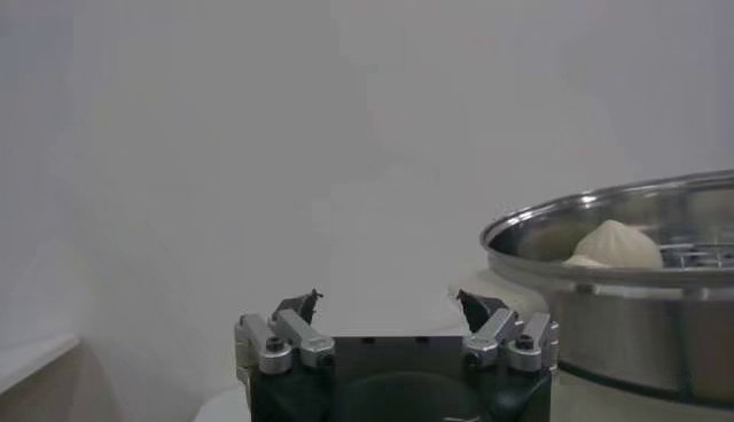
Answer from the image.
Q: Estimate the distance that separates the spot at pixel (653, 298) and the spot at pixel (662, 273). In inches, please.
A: 0.6 in
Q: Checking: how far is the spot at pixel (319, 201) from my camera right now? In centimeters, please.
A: 63.4 cm
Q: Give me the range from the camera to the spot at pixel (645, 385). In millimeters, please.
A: 206 mm
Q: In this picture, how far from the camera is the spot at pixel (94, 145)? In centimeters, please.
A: 58.5 cm
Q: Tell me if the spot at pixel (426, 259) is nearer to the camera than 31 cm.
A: Nope
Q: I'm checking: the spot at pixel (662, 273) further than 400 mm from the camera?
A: Nope
